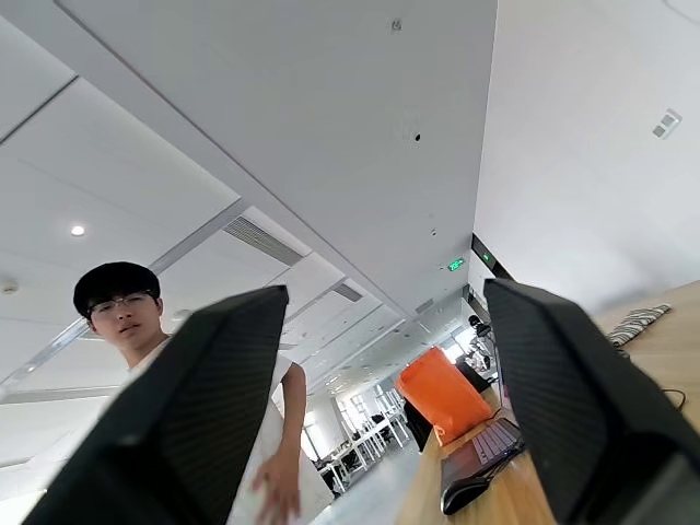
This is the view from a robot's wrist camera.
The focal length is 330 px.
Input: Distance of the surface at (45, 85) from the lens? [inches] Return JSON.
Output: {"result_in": 43.7}
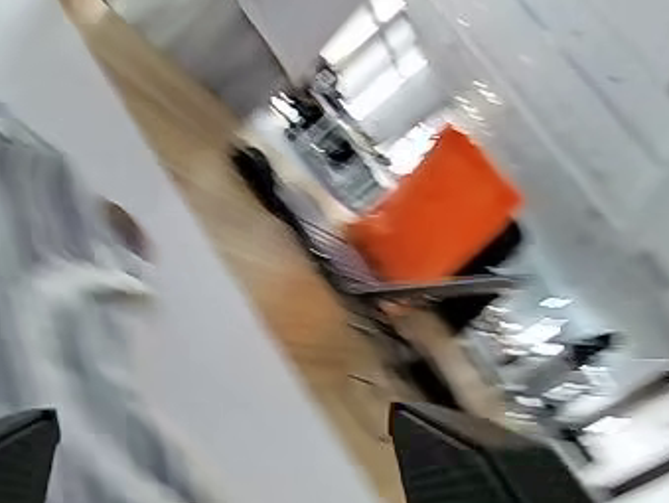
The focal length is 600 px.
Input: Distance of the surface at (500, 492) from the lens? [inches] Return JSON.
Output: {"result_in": 2.7}
